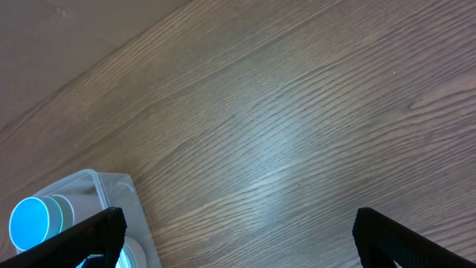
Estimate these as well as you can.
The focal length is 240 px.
How far ahead of the fingertips is the blue cup, measured along the gripper's pointing direction? Give it in meters. Just the number.
0.197
How far up or down in the gripper frame must the TCP shift to be aligned with the blue cup? Give it in meters. Just the number. Use signs: + is down.
0.205
left/right distance from the fingertips to the blue cup
Give it in meters. Just the number. Positive means right.
-0.305
